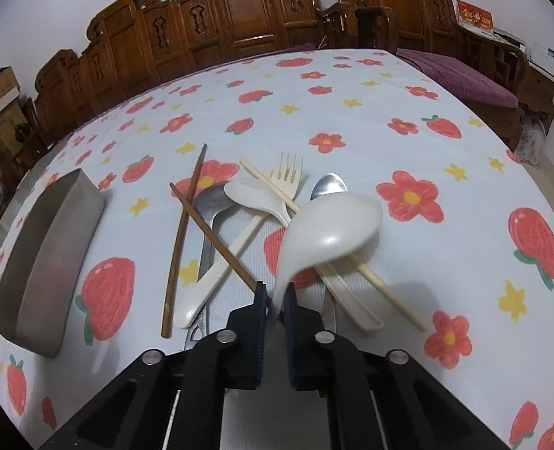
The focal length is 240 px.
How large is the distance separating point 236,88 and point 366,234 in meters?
0.37

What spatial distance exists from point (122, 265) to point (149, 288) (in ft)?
0.15

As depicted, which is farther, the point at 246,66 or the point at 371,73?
the point at 246,66

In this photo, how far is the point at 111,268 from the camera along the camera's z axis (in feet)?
0.57

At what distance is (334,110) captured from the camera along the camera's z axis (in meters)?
0.26

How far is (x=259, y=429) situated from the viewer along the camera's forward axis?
0.09m

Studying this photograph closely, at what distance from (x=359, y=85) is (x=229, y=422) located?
1.344ft

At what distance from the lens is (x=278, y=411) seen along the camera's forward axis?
0.317 ft

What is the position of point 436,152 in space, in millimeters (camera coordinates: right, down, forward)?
(158, -73, 191)

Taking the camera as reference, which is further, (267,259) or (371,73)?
(371,73)

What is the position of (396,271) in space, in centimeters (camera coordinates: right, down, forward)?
(7.4, 2.8, 13.3)

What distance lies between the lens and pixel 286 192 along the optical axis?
0.18 metres

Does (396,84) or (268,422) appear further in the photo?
(396,84)

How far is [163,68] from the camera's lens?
0.97 m

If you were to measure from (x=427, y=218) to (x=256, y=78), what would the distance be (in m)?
0.38

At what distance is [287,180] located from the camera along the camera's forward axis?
0.631ft

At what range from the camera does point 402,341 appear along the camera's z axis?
0.11 m

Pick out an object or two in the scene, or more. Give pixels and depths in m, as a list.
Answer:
- pale chopstick (387, 291): 0.126 m
- cream fork (288, 173): 0.198 m
- cream spoon (250, 192): 0.166 m
- white soup spoon (327, 227): 0.116 m
